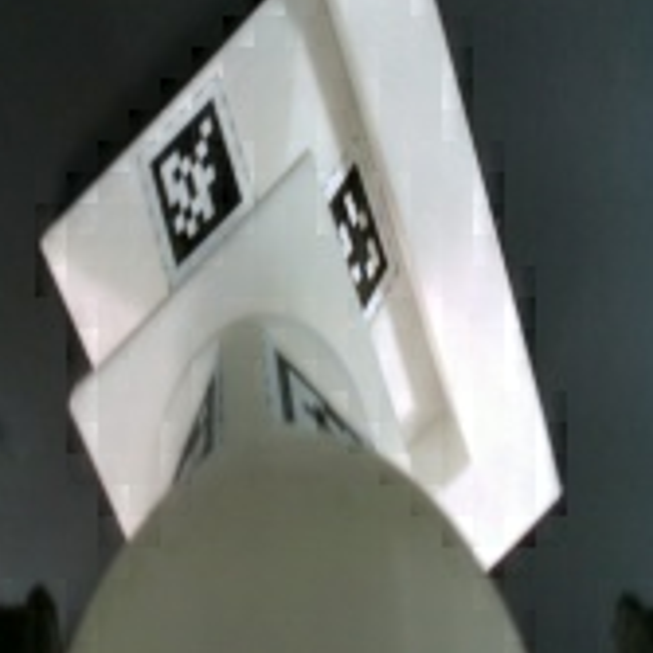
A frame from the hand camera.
[request] farther from camera: the surface at 522,224 or the bulb near 279,596?
[reply] surface at 522,224
[request] how far away is the surface at 279,248 from the camera in this shot
In mm, please.
[reply] 123
[request] I want to know how far the surface at 494,197 is from the camera. In mm, please.
[reply] 194
[request] From this vantage point, how far off is the surface at 64,498? In mm, please.
[reply] 191
[request] What is the direct line distance between the bulb near 279,596 and the surface at 588,48? In mm, please.
[reply] 164
[request] what is distance of the surface at 651,568 to the camera
In mm, please.
[reply] 226
[request] Which one's nearer, the surface at 432,565 or the surface at 588,48?
[reply] surface at 432,565
